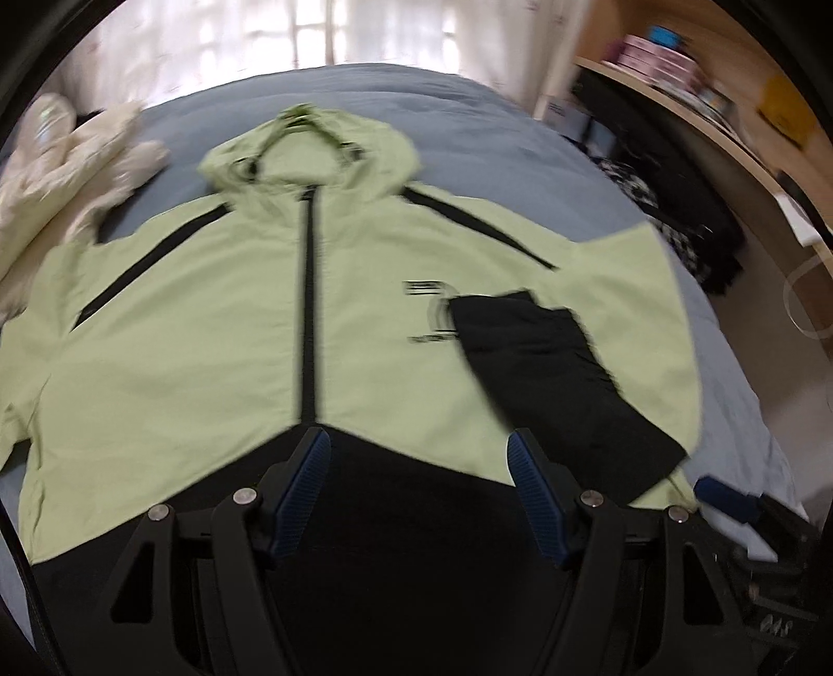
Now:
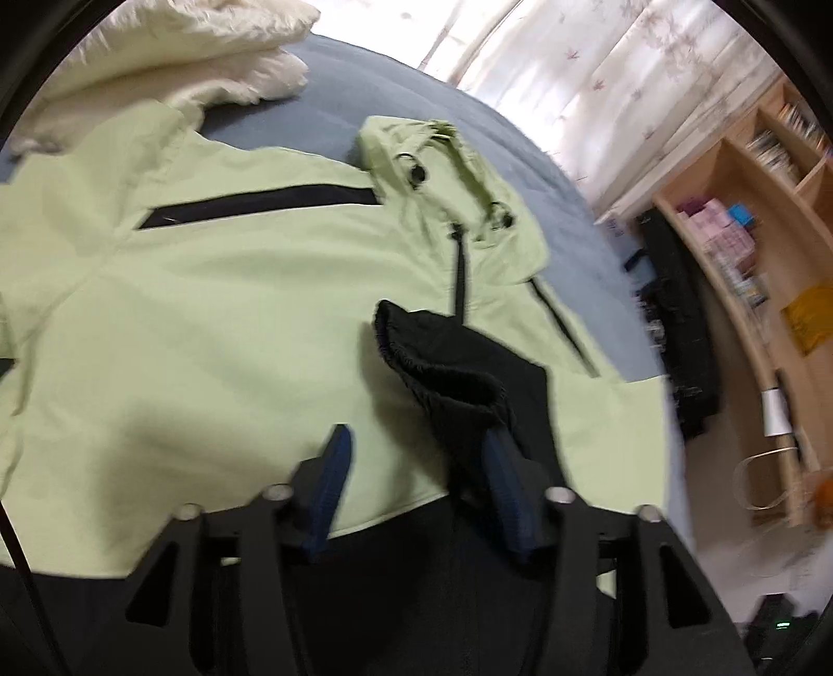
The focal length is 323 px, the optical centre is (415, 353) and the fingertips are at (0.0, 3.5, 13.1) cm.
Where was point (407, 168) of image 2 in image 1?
[240, 171]
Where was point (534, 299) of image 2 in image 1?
[406, 206]
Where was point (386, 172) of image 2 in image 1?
[226, 185]
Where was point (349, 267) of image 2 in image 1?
[208, 272]
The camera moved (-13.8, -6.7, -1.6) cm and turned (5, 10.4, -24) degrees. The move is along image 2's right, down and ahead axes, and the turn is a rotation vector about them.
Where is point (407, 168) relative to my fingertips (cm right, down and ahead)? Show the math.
In image 1: (240, 171)
Lens distortion: too large to triangulate
Depth by eye ≈ 28.5 cm
Right of the camera ≈ -0.8 cm
Down from the camera ≈ -18.5 cm
From the fingertips = (right, down, depth) - fingertips = (-0.8, -18.5, 28.5) - (0.0, 3.5, 13.1) = (-0.8, -22.0, 15.4) cm
Is that point where the fingertips would close? no
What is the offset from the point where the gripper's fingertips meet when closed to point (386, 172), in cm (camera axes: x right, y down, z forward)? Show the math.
In image 1: (226, 185)
Lens distortion: too large to triangulate
Depth by eye ≈ 28.0 cm
Right of the camera ≈ -2.8 cm
Down from the camera ≈ -17.8 cm
From the fingertips = (right, down, depth) - fingertips = (-2.8, -17.8, 28.0) - (0.0, 3.5, 13.1) = (-2.8, -21.3, 14.9) cm
Is that point where the fingertips would close? no
